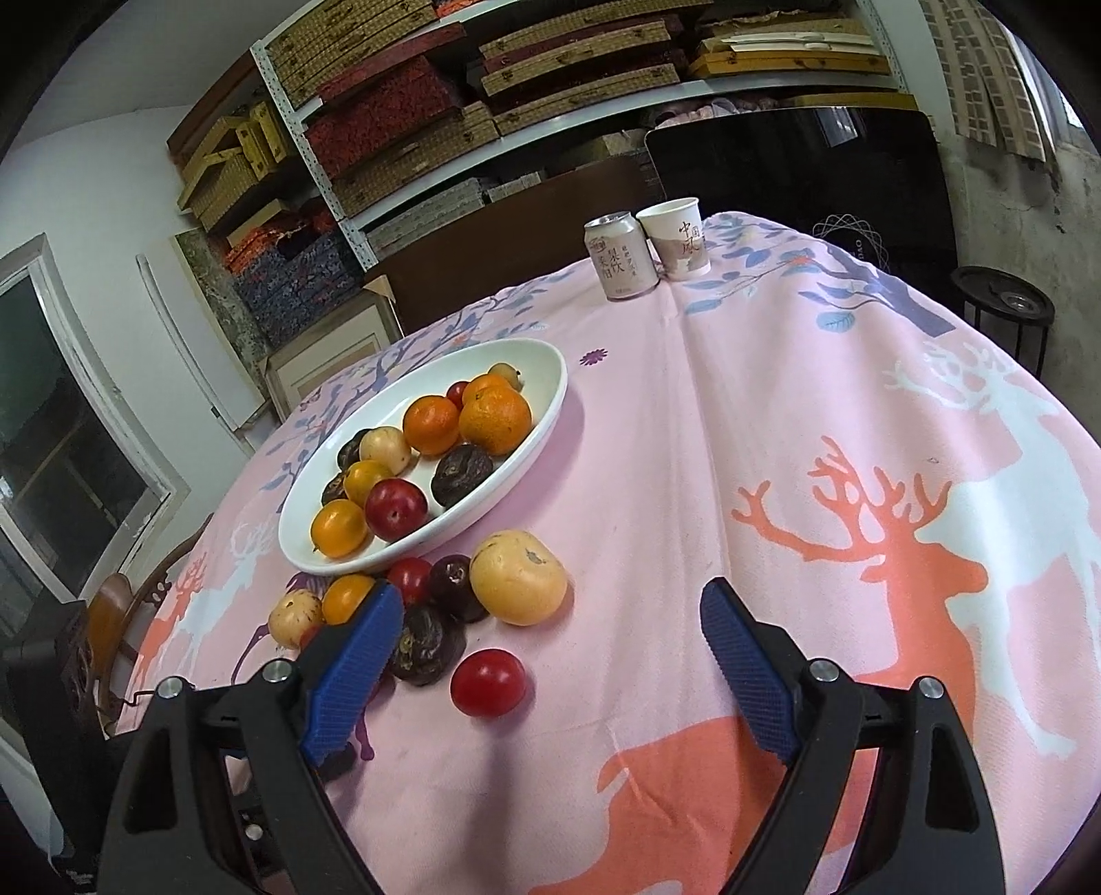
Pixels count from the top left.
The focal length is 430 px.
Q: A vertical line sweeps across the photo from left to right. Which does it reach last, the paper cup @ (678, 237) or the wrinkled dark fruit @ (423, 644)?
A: The paper cup.
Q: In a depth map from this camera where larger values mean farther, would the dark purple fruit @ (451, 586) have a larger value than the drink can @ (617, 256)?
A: No.
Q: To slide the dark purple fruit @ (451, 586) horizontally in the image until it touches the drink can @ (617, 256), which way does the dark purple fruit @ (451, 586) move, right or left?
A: Right.
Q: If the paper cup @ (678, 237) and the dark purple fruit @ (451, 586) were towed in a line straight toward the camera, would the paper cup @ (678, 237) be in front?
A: No.
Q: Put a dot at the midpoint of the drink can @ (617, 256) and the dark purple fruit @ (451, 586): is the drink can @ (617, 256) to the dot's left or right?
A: Right.
